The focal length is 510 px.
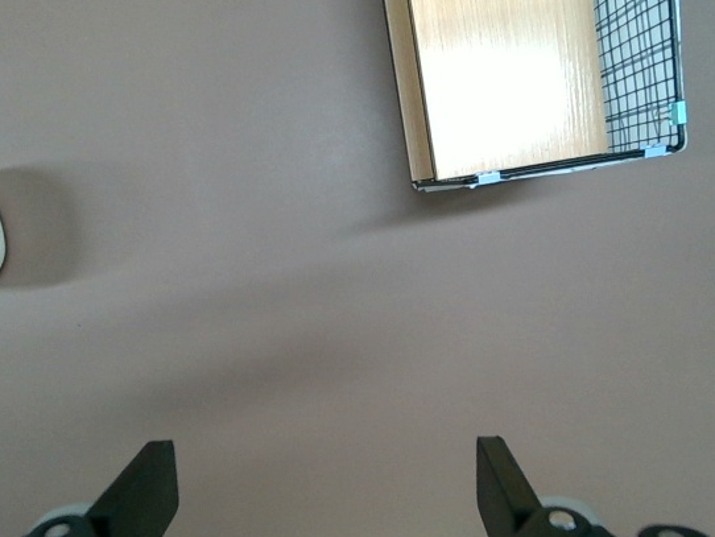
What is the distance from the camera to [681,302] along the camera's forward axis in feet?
2.091

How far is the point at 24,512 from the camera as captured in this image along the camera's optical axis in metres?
0.638

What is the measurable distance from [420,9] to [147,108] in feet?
1.098

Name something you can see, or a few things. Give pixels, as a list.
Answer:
- wooden mesh box (537, 56)

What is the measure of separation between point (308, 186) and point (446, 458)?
386 millimetres

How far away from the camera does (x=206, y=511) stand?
65.0 cm

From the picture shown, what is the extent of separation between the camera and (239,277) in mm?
610

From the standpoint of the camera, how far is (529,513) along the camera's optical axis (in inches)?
4.06

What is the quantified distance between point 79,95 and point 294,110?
24.4cm

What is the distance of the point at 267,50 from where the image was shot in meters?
0.575

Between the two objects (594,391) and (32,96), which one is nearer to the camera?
(32,96)

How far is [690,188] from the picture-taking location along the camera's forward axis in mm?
617

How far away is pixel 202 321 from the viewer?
0.616m

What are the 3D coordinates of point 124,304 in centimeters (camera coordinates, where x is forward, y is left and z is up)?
(60.9, 27.8, -4.2)

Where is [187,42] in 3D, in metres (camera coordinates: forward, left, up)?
(0.570, 0.192, 0.256)

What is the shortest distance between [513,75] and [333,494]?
0.533m

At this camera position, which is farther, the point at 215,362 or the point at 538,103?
the point at 215,362

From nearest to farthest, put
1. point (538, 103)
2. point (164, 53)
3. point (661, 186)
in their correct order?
point (538, 103), point (164, 53), point (661, 186)
